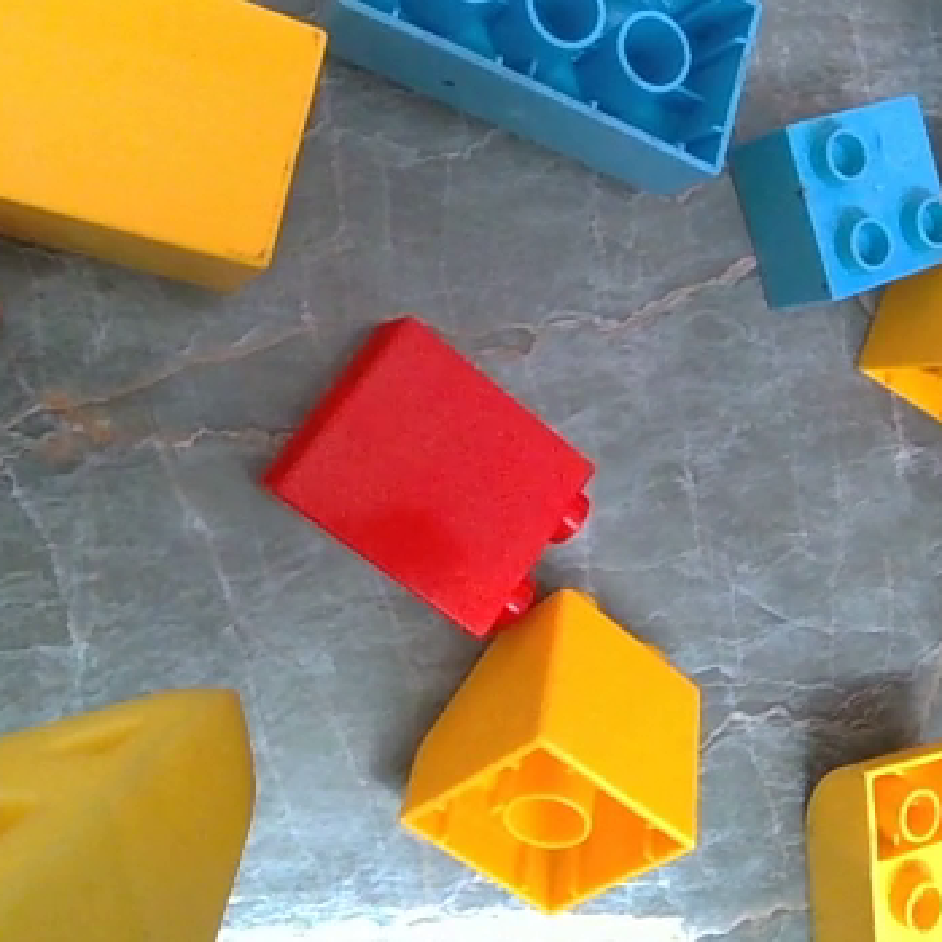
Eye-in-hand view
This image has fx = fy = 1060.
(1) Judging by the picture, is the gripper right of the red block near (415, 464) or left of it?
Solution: right
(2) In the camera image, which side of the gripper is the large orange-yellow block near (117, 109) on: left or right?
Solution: left
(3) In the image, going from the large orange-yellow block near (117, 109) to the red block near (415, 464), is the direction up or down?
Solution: down
